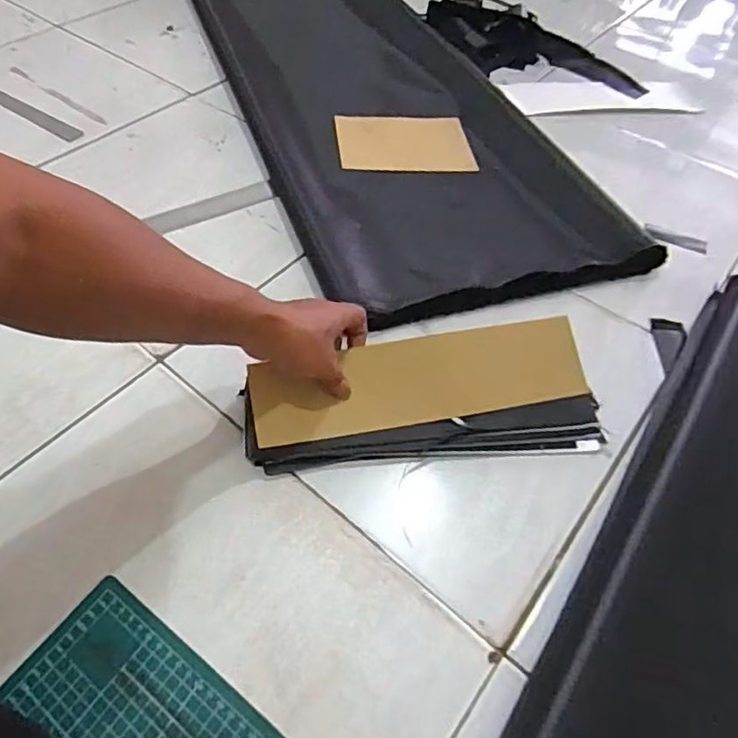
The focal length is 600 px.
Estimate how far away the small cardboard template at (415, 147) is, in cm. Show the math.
Edge pixels: (337, 144), (471, 146)
Real span ≈ 20.4 cm
Span in pixels = √((471 − 337)² + (146 − 144)²) = 134 px
Distance from the camera = focal length × real span / span in pixels = 600 × 20.4 / 134 = 91.3 cm
